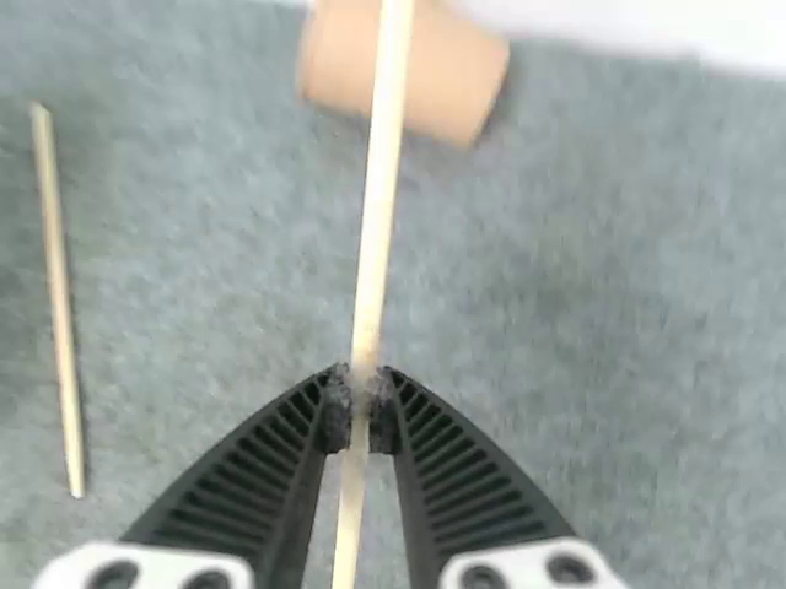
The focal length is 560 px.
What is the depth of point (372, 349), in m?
0.128
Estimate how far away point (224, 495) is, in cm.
9.0
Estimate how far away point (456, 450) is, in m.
0.105
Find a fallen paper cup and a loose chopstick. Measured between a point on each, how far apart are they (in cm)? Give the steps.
Fallen paper cup: at (448, 76), depth ≈ 25.8 cm
Loose chopstick: at (57, 296), depth ≈ 26.2 cm
Offset across the image ≈ 20.9 cm
Depth offset = 26.2 - 25.8 = 0.4 cm
Distance = √(offset across the image² + depth offset²) = √(20.9² + 0.4²) = 20.9 cm
